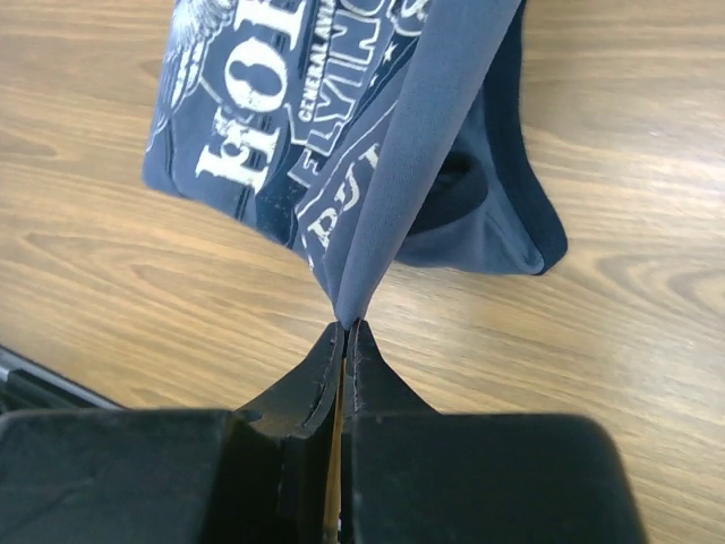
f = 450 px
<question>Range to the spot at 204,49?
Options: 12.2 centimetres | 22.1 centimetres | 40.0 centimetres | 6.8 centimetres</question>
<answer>22.1 centimetres</answer>
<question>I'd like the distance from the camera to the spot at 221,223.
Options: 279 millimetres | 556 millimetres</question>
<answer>279 millimetres</answer>
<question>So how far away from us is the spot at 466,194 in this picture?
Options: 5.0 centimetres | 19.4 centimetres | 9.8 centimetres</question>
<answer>19.4 centimetres</answer>
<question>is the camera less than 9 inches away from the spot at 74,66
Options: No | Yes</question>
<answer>No</answer>
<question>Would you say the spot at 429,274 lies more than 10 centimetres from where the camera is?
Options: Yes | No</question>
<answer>Yes</answer>
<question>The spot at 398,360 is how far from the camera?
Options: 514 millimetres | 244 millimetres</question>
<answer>244 millimetres</answer>
